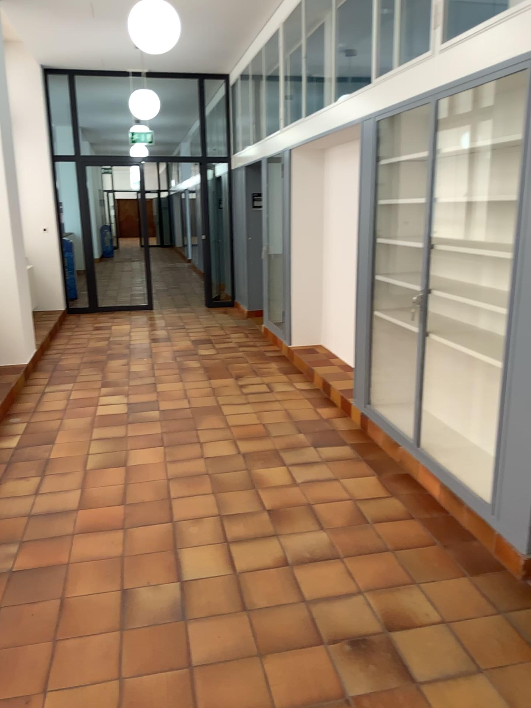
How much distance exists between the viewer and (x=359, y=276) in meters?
4.07

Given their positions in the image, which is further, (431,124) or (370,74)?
(370,74)

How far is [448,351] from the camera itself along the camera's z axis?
145 inches

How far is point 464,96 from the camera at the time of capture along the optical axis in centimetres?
337

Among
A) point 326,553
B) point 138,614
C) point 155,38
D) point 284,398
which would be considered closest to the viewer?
point 138,614

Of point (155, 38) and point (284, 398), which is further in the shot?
point (284, 398)

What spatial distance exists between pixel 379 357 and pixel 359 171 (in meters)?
1.34

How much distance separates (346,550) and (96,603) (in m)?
1.14

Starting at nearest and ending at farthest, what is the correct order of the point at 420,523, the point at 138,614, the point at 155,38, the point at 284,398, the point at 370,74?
the point at 138,614 < the point at 420,523 < the point at 370,74 < the point at 155,38 < the point at 284,398

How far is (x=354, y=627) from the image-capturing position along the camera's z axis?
2.27 meters

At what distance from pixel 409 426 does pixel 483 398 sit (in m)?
0.91

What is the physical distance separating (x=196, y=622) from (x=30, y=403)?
10.2ft

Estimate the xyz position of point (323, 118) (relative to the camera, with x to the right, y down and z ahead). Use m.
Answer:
(0.46, -1.77, 4.55)

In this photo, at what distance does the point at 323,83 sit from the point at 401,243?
1.64m

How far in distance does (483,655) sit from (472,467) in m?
1.24

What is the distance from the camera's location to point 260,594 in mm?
2475

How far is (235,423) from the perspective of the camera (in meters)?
4.43

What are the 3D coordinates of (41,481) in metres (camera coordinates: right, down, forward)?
(-1.34, 0.81, 3.53)

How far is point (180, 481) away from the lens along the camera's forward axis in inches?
138

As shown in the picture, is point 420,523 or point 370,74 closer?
point 420,523

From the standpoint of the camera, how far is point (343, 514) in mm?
3115

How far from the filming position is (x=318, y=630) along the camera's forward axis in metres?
2.26

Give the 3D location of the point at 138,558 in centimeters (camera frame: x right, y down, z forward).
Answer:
(-59, 99, 273)
